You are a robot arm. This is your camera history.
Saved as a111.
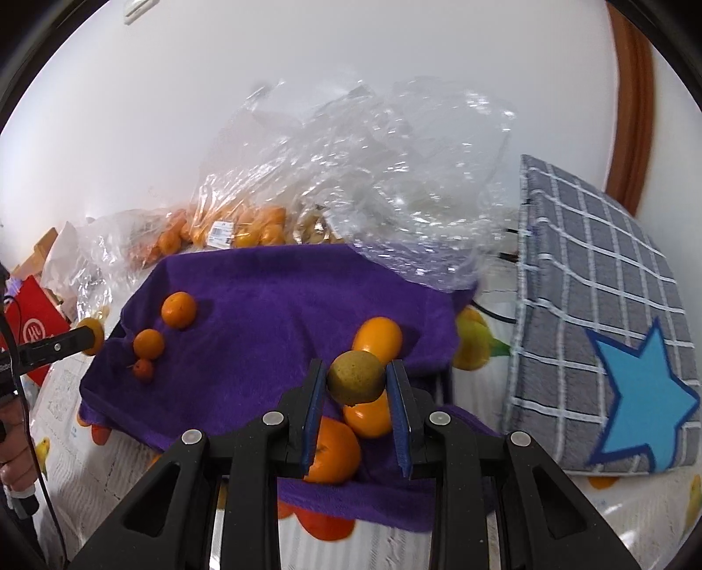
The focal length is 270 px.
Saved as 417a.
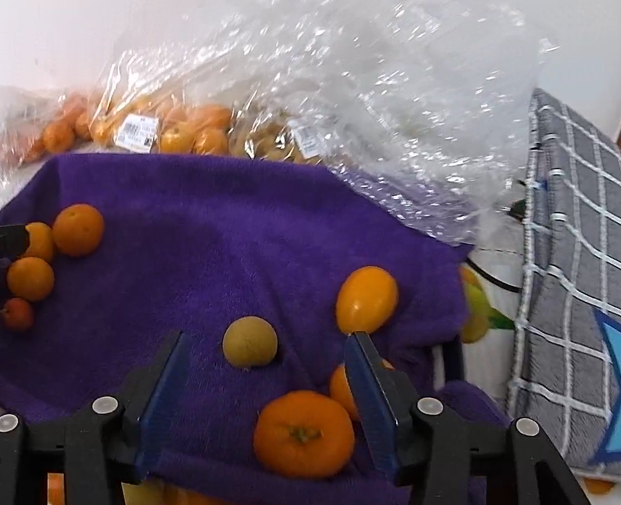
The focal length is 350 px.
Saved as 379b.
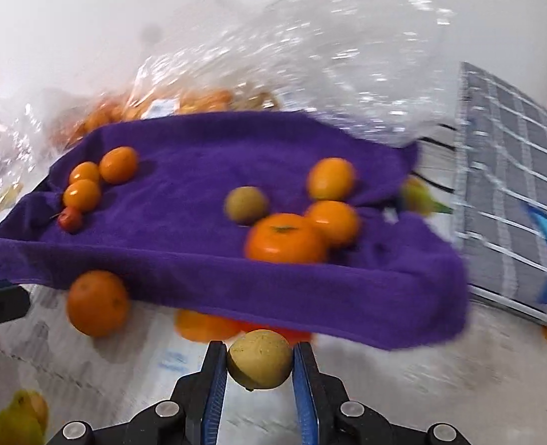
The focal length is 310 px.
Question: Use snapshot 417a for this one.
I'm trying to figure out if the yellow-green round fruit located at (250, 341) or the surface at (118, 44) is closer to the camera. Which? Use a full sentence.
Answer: Checking the yellow-green round fruit located at (250, 341) against the surface at (118, 44), the one with less depth is the yellow-green round fruit located at (250, 341).

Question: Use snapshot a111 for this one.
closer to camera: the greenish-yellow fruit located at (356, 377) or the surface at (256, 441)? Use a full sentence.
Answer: From the camera's viewpoint, the closer of the greenish-yellow fruit located at (356, 377) and the surface at (256, 441) is the surface at (256, 441).

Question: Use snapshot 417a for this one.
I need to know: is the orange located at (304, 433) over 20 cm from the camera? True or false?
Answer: false

